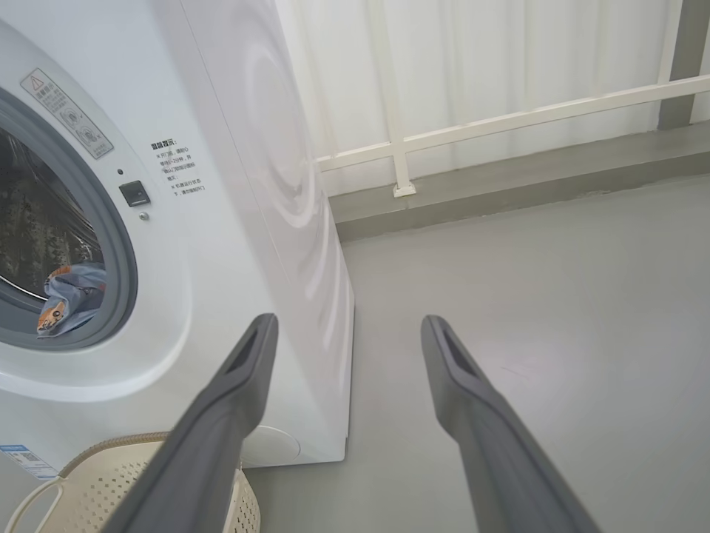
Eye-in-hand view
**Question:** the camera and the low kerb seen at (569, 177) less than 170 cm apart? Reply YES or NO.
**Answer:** YES

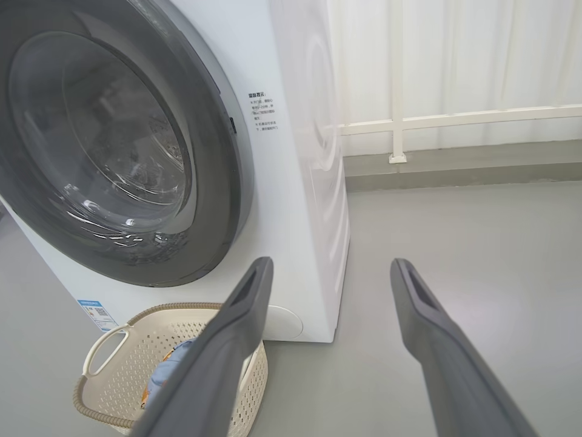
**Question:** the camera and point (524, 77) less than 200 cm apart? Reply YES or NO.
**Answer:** YES

